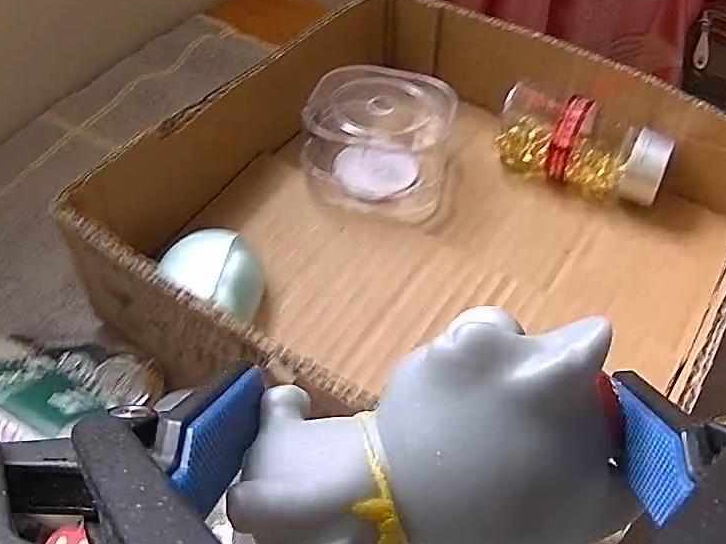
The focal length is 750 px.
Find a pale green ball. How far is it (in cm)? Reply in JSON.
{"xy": [213, 272], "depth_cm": 31.4}
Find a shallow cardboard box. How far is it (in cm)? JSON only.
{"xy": [713, 318], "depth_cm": 26.5}
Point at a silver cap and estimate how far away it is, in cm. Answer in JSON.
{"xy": [647, 166], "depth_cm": 37.3}
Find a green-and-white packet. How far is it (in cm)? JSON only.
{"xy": [21, 389], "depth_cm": 24.0}
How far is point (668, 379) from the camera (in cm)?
31.2
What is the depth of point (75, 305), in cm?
33.8
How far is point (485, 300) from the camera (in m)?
0.344
